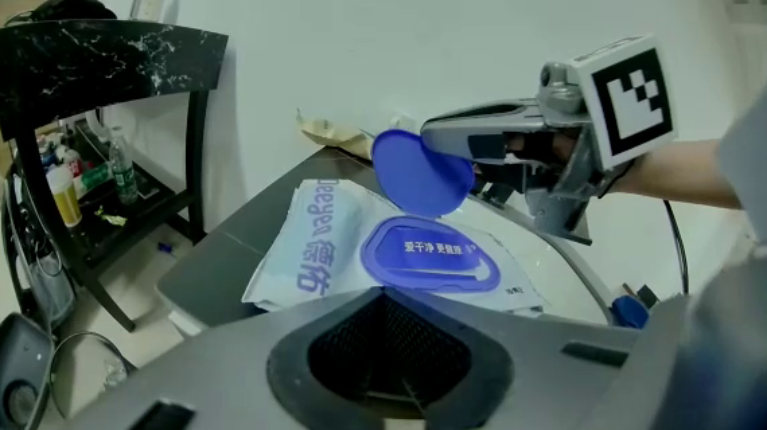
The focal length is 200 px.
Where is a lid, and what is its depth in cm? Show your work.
Location: (427, 183)
Edge pixels: (372, 154), (463, 199)
Size in the image = √((463 - 372)² + (199 - 154)²) = 102 px
True size ≈ 10.1 cm
Depth = focal length × true size / size in the image = 200 × 10.1 / 102 = 19.8 cm
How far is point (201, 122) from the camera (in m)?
0.457
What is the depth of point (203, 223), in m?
0.655
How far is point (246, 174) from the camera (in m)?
0.553
